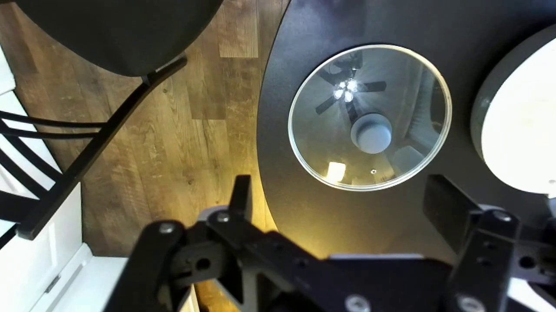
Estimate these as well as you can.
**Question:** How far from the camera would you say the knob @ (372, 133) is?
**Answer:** approximately 50.3 centimeters

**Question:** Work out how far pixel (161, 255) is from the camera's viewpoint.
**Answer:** approximately 9.4 centimeters

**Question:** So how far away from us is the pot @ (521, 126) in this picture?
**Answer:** approximately 47.1 centimeters

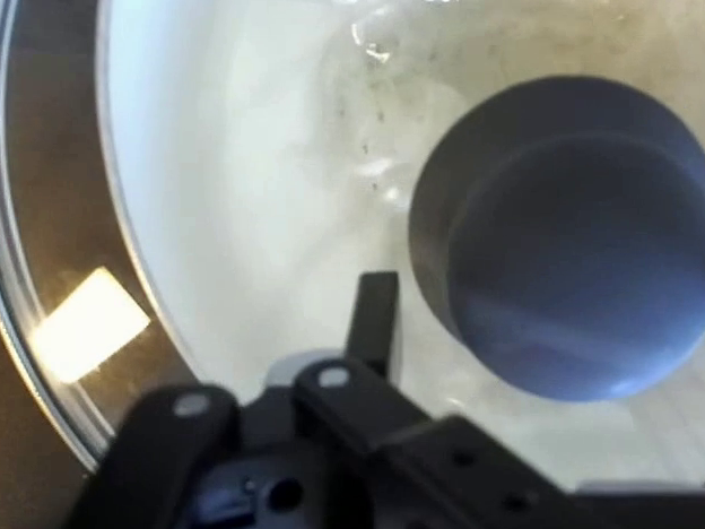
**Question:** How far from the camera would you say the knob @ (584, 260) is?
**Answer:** approximately 14.4 centimeters

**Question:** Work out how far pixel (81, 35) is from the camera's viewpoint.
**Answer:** approximately 27.4 centimeters

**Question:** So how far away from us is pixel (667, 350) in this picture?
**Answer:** approximately 14.9 centimeters

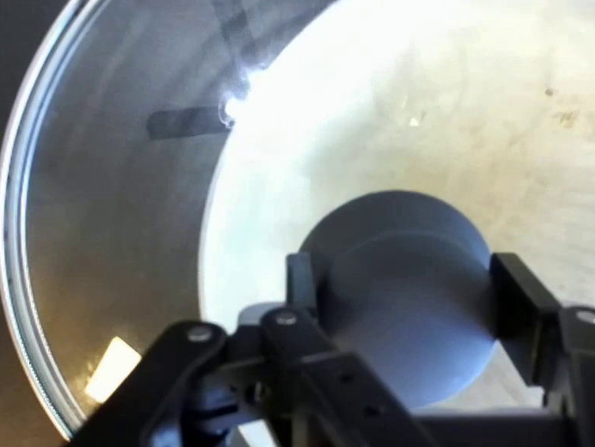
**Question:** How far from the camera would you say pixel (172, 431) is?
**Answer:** approximately 9.3 centimeters

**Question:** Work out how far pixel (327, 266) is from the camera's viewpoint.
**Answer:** approximately 16.3 centimeters

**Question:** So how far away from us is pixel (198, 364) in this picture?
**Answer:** approximately 10.7 centimeters

